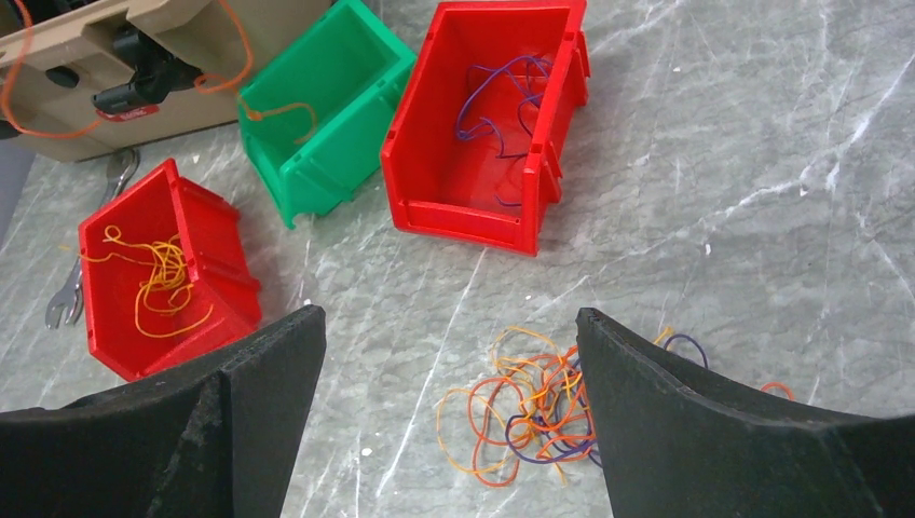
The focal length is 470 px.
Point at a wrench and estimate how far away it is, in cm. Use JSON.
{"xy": [65, 307], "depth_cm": 53.2}
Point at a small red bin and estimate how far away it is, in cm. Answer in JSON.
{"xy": [160, 194], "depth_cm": 44.8}
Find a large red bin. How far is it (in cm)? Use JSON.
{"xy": [452, 183], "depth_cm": 40.6}
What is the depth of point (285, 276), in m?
0.440
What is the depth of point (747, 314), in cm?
30.2
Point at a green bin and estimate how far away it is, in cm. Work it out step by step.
Location: (341, 70)
Endpoints: (276, 59), (377, 168)
Size in the image = √((377 - 276)² + (168 - 59)²) = 149 px
Physical size ≈ 13.3 cm
Distance = focal length · physical size / size in the image = 470 · 13.3 / 149 = 42.0 cm
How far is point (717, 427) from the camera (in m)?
0.065
